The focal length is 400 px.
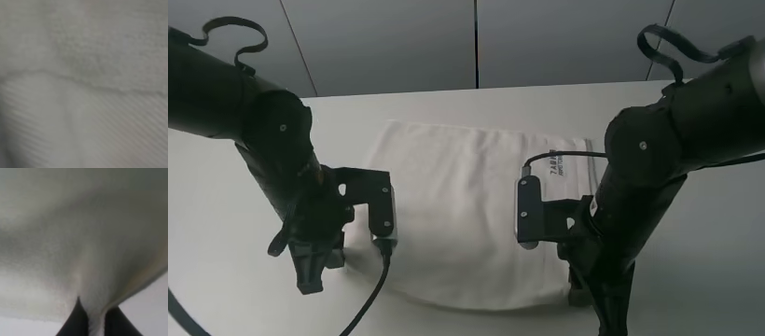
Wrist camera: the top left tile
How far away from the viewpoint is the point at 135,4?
0.117m

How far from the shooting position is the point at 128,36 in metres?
0.117

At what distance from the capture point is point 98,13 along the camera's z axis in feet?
0.381

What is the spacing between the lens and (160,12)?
117 millimetres

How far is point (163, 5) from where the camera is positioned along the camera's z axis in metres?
0.117

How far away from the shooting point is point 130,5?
117 millimetres

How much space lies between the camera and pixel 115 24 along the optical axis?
117 mm

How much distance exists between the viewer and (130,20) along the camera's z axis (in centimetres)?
11.7
